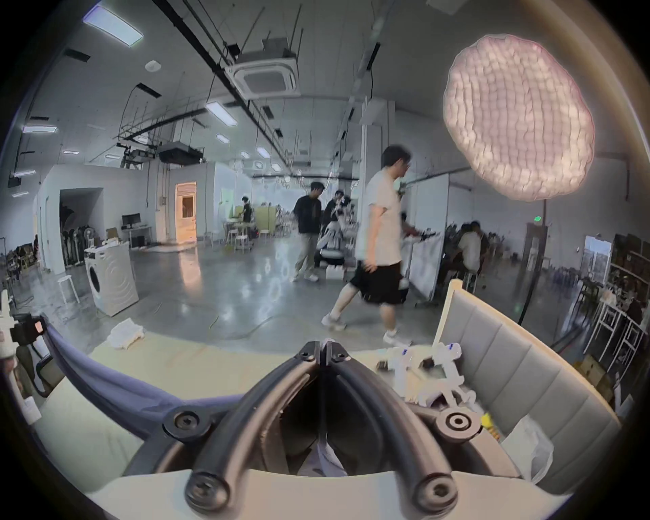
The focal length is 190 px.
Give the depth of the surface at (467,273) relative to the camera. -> 260.8 centimeters
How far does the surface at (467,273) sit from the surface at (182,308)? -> 421.8 centimeters
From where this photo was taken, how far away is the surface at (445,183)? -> 200.5 centimeters
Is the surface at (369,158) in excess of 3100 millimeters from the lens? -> yes
